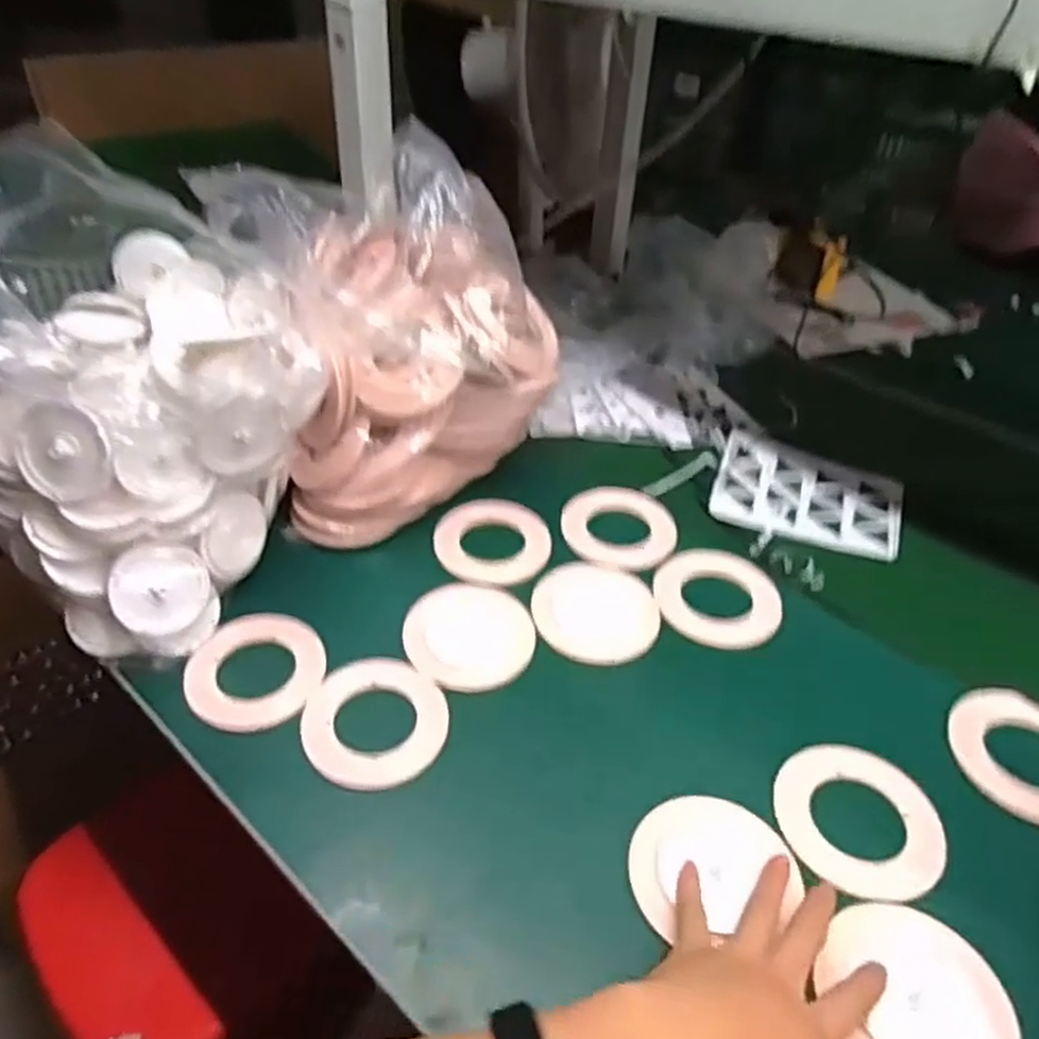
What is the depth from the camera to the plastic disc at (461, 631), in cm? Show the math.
Edges: (401, 637), (536, 637)
Actual size across the view ≈ 10.7 cm
Size in the image = 536 - 401 = 135 px
Focal length ≈ 790 px
Depth = focal length · actual size / size in the image = 790 · 10.7 / 135 = 62.6 cm
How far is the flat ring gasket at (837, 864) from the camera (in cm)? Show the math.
Edges: (777, 825), (943, 825)
Actual size across the view ≈ 10.6 cm
Size in the image = 943 - 777 = 166 px
Depth = focal length · actual size / size in the image = 790 · 10.6 / 166 = 50.4 cm
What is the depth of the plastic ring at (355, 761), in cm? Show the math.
Edges: (299, 723), (449, 723)
Actual size across the view ≈ 10.9 cm
Size in the image = 449 - 299 = 150 px
Depth = focal length · actual size / size in the image = 790 · 10.9 / 150 = 57.4 cm
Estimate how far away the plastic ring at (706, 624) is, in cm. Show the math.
Edges: (654, 599), (781, 599)
Actual size across the view ≈ 10.6 cm
Size in the image = 781 - 654 = 127 px
Depth = focal length · actual size / size in the image = 790 · 10.6 / 127 = 65.9 cm
